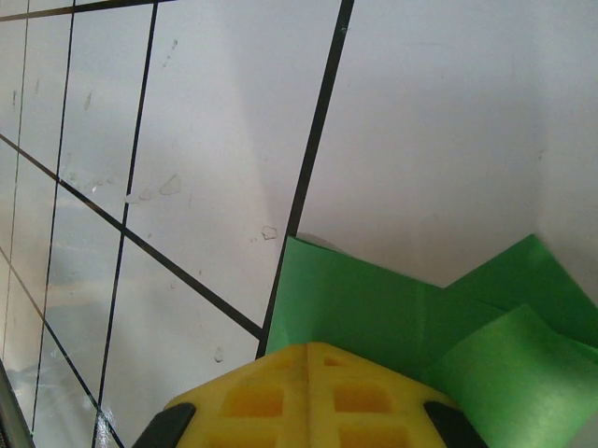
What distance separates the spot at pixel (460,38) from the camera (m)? I'd estimate 0.072m.
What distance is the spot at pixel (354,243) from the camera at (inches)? Estimated at 3.5in.
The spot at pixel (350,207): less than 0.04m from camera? No
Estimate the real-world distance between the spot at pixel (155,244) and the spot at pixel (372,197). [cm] The distance is about 10.2cm.
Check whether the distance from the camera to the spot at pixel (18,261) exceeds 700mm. No
